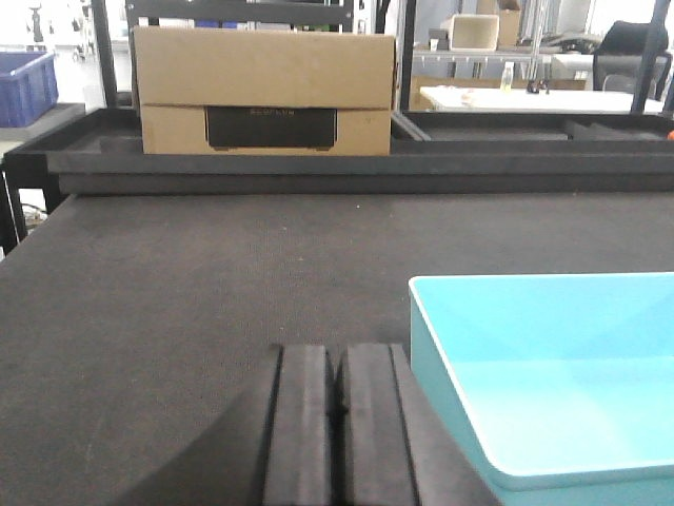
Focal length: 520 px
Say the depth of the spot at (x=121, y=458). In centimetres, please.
42.4 cm
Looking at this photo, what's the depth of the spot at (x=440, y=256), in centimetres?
77.7 cm
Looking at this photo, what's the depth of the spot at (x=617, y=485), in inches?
12.3 in
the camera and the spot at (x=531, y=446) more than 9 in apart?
yes
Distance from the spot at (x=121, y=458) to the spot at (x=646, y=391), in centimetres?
48.5 cm
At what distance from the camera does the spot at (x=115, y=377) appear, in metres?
0.511 m
